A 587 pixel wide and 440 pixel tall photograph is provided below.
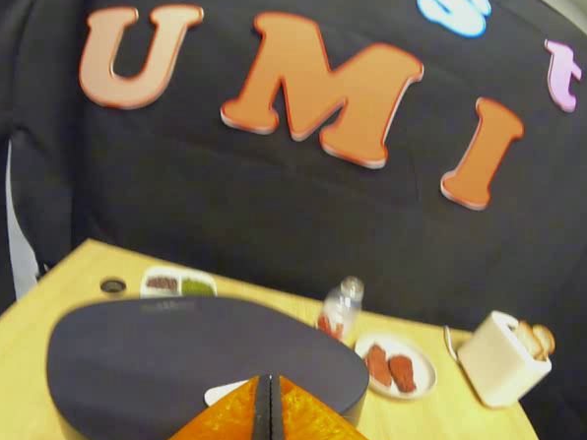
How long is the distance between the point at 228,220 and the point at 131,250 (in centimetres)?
30.8

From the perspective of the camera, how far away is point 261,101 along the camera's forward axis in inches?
23.92

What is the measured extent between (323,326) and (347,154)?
39.0cm

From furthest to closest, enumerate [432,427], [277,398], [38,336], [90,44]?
[90,44]
[432,427]
[38,336]
[277,398]

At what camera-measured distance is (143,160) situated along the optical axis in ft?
2.203

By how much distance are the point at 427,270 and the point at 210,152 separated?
1.991 feet

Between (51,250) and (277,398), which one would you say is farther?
(51,250)

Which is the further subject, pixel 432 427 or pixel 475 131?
pixel 475 131

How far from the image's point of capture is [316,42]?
0.559 meters

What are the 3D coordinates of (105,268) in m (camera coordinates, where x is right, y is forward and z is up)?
(-0.451, 0.654, -0.122)

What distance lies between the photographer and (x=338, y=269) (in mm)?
739

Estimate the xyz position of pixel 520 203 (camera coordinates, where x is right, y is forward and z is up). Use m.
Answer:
(0.584, 0.656, 0.069)

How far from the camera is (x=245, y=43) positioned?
1.845 feet

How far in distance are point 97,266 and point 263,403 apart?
0.709 metres

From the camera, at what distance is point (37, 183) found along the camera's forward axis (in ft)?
2.368

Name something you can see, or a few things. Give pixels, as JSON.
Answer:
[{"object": "rice cooker", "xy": [186, 370]}]

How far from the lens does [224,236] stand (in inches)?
28.56

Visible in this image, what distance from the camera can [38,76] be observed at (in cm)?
57.8
